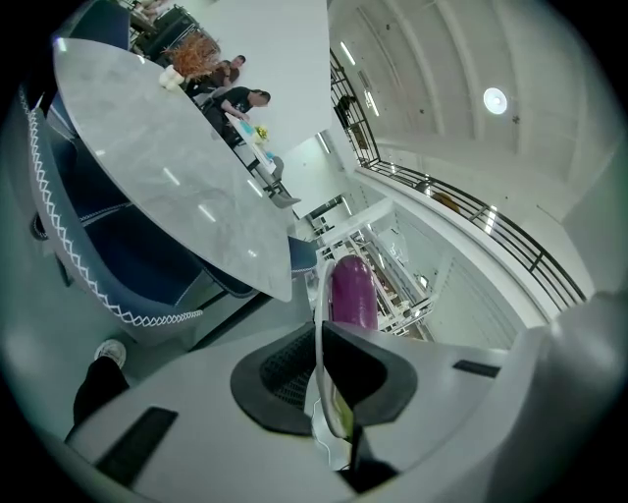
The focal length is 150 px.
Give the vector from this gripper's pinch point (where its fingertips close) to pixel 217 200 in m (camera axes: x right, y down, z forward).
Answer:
(-0.300, -0.201, 0.269)

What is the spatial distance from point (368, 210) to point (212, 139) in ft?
10.45

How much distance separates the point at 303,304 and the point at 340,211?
4840 millimetres

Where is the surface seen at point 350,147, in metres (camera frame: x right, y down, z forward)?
(1.121, -3.397, 4.263)

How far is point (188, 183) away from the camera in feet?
0.95

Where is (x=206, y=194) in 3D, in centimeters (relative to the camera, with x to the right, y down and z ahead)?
(-30.6, -15.8, 34.3)

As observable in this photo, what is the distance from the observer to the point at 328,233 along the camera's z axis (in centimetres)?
336.2

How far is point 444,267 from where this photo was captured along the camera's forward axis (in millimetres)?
2444

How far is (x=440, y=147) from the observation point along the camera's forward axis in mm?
3723

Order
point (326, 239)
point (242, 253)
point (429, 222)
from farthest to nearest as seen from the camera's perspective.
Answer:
1. point (326, 239)
2. point (429, 222)
3. point (242, 253)

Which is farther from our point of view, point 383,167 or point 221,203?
point 383,167

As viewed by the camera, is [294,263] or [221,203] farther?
[294,263]

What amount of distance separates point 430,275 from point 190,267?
4461 mm

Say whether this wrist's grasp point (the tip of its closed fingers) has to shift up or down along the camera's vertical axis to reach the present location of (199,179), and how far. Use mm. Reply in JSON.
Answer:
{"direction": "up", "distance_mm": 259}

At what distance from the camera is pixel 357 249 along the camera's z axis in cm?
286.0

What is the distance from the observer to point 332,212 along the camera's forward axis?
6.39 metres

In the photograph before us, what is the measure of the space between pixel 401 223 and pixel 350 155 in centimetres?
282.7

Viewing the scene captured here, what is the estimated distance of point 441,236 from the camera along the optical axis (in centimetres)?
203.7

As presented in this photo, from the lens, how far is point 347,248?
10.525ft

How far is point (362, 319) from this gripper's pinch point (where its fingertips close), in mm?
43

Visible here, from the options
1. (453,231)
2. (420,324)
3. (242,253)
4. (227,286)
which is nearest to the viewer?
(242,253)

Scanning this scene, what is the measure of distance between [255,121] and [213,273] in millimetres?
3246

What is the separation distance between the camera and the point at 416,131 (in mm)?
4417

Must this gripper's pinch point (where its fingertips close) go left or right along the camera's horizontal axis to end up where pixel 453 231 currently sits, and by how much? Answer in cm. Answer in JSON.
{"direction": "right", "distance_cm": 225.1}

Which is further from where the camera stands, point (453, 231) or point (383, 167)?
point (383, 167)

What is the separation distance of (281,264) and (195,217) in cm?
34.2

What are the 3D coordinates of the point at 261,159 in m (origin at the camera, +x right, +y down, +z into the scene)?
(-0.529, -0.877, 1.249)
